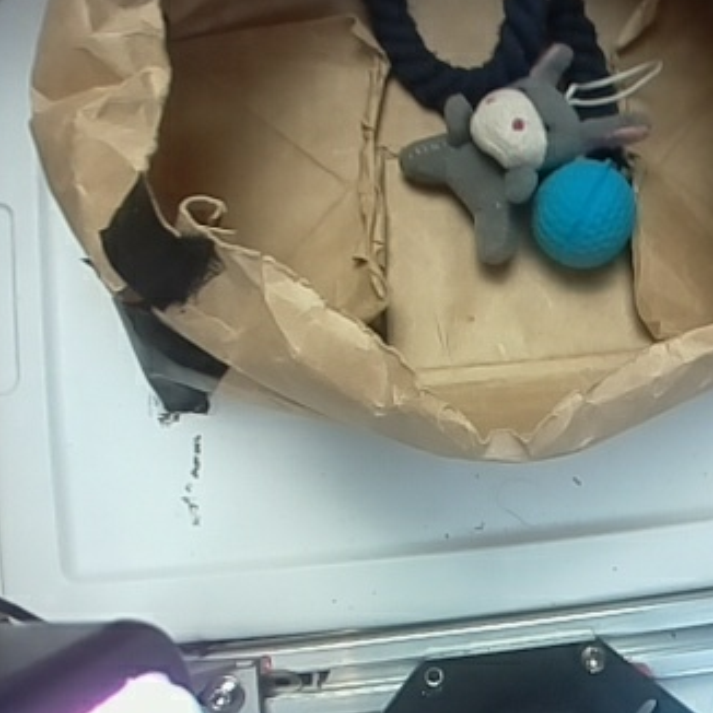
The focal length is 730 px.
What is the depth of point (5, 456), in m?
0.296
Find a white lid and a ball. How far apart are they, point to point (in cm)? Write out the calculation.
White lid: pixel (644, 491), depth ≈ 28.8 cm
Ball: pixel (585, 215), depth ≈ 26.4 cm
Difference in the image plane ≈ 10.8 cm
Depth difference = 28.8 - 26.4 = 2.4 cm
Straight-line distance = sqrt(difference in the image plane^2 + depth difference^2) = sqrt(10.8^2 + 2.4^2) = 11.1 cm
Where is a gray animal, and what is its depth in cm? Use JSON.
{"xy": [501, 147], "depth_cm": 25.7}
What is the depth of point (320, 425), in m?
0.293
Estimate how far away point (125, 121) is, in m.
0.194
